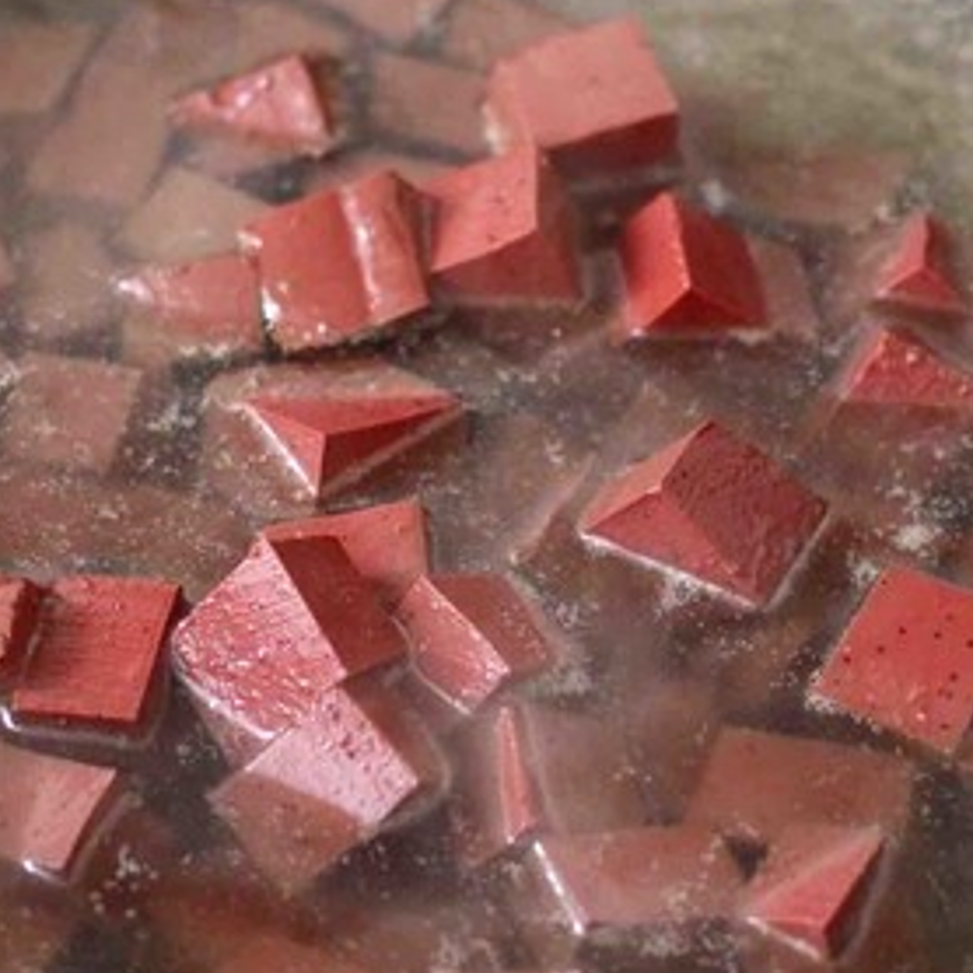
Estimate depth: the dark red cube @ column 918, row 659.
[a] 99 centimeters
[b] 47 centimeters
b
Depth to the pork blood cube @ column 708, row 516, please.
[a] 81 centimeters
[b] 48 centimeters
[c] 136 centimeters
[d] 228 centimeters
b
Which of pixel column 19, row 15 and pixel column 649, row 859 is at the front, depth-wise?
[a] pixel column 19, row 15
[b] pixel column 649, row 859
b
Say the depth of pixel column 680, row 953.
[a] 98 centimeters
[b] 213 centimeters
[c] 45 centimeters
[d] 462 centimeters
c
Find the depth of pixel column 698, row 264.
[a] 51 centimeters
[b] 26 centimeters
a
